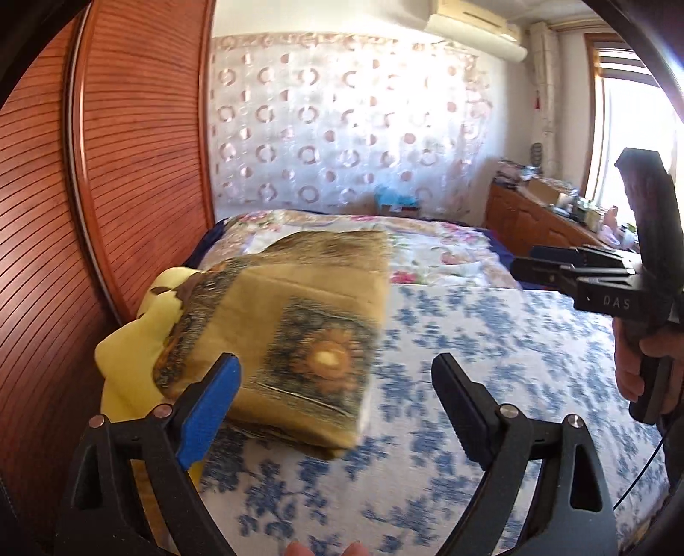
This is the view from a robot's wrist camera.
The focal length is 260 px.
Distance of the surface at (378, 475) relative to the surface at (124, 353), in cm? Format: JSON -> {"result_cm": 33.4}
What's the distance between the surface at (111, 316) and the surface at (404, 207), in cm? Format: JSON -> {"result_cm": 179.3}
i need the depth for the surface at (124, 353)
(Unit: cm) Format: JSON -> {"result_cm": 26.0}
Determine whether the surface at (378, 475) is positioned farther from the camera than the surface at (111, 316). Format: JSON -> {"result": false}
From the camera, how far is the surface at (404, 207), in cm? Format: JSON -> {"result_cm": 177.9}
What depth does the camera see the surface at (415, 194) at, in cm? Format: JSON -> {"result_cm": 189.6}
